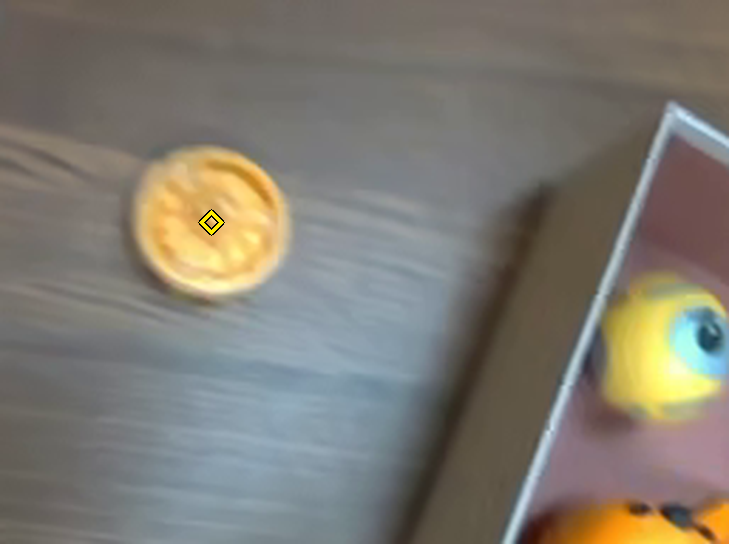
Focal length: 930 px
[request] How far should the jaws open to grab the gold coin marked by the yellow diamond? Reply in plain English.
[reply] A gripper closing on the gold coin marked by the yellow diamond needs an opening of about 2.1 inches.
